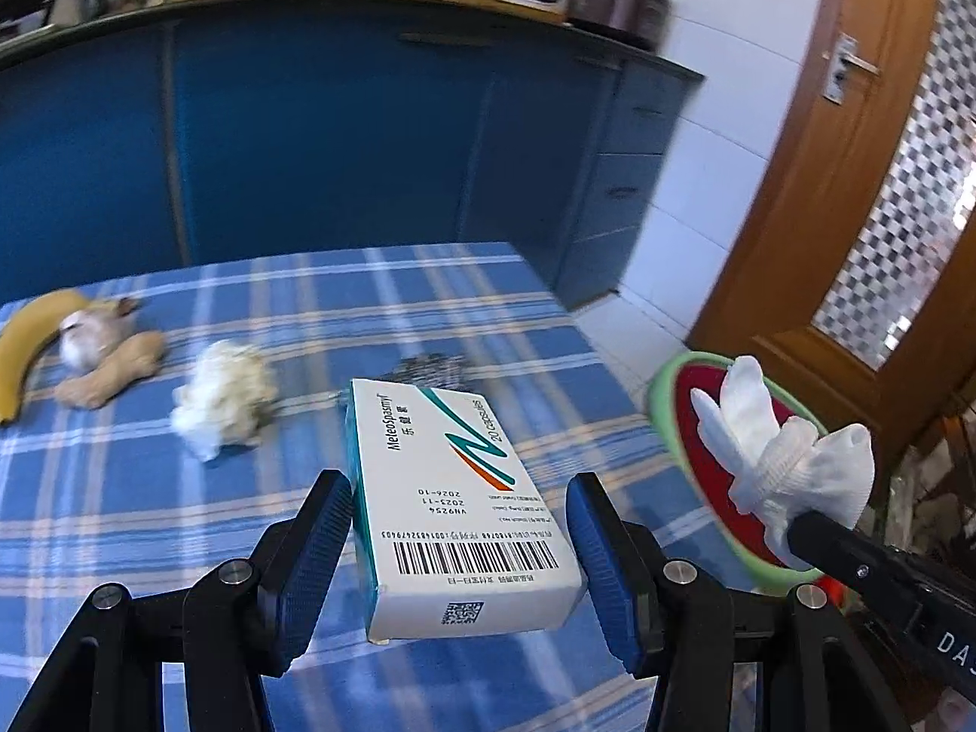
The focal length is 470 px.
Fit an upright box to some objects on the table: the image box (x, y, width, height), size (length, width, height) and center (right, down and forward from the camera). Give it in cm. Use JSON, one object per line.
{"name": "white crumpled tissue", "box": [170, 340, 107, 121], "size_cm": [5.8, 4.6, 4.5], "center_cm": [-14.7, 2.6, 23.1]}

